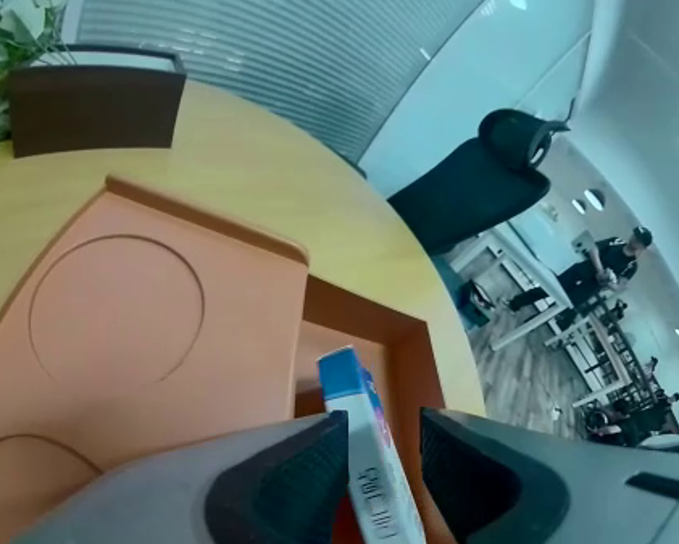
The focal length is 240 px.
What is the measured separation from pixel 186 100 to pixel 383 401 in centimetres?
57.9

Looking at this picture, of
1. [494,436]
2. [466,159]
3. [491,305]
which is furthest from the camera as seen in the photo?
[491,305]

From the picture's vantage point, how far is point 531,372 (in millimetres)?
1826

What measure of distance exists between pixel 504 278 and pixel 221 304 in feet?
12.853

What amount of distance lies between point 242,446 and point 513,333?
215.1 cm

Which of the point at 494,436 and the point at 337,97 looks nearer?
the point at 494,436

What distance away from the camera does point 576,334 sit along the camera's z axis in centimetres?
261.7

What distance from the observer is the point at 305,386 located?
0.588ft

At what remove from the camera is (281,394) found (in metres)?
0.107

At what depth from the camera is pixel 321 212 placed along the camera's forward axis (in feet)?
1.190

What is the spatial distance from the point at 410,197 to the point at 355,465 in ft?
2.637

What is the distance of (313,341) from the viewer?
0.207 meters

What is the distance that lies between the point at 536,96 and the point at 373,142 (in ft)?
5.395

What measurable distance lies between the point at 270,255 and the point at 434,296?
29.4 centimetres

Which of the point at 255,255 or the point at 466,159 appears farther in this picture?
the point at 466,159

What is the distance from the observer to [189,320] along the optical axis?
0.106 m

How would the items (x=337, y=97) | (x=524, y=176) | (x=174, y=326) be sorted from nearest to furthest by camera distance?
1. (x=174, y=326)
2. (x=524, y=176)
3. (x=337, y=97)

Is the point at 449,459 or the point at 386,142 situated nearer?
the point at 449,459

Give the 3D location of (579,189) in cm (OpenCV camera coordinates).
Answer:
(350.3, -133.7, 253.5)

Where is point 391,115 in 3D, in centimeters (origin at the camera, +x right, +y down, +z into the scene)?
(20.6, -69.2, 96.5)

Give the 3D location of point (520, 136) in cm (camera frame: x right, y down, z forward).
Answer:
(40.6, -32.9, 44.0)

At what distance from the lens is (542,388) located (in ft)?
5.723

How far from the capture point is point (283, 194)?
0.342 m
